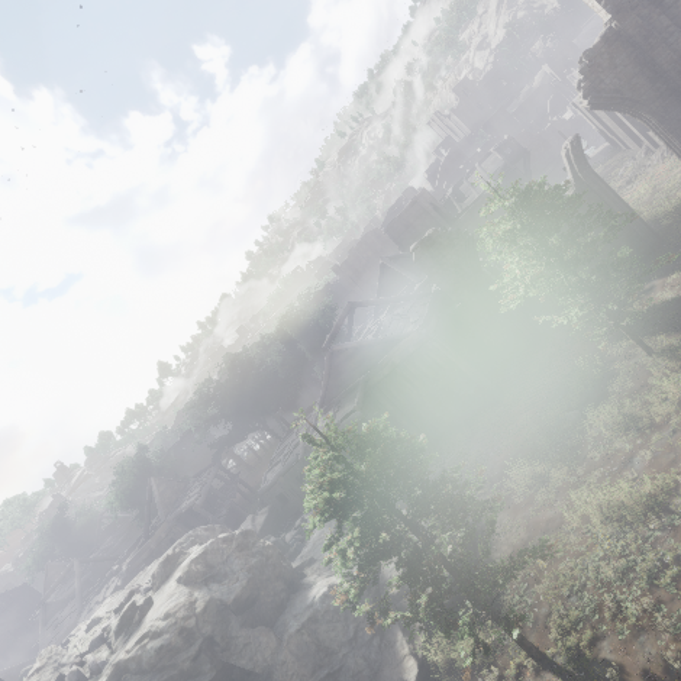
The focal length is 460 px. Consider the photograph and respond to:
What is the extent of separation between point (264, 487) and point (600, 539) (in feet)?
84.4

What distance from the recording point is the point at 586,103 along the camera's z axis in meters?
21.7

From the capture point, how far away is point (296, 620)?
1546 centimetres

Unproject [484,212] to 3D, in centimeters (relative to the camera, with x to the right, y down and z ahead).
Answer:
(529, -477, 1678)

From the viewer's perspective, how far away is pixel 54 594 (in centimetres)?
5787

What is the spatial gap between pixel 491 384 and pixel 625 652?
1413 centimetres

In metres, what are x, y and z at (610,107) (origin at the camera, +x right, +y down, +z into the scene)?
(13.06, -11.30, 21.72)

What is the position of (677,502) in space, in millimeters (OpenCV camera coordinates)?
(8475, 4000, 12218)

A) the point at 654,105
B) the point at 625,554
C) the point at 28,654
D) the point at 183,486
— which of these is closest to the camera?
the point at 625,554

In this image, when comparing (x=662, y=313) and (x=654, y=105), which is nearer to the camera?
(x=662, y=313)

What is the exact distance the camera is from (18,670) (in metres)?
42.9

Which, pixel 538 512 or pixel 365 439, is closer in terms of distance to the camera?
pixel 365 439

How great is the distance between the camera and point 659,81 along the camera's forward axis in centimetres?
2079

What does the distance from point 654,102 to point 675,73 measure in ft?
4.36

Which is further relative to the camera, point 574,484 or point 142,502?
point 142,502

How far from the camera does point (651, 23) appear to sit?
1985 cm

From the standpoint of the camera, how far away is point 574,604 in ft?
40.6

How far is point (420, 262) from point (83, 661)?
2174cm

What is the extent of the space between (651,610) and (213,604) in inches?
469

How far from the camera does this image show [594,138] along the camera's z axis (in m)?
67.0

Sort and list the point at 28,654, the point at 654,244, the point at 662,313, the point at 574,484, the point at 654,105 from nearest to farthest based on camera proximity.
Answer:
the point at 574,484 < the point at 662,313 < the point at 654,105 < the point at 654,244 < the point at 28,654

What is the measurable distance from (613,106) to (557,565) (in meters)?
20.5

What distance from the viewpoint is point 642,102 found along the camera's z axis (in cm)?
2103
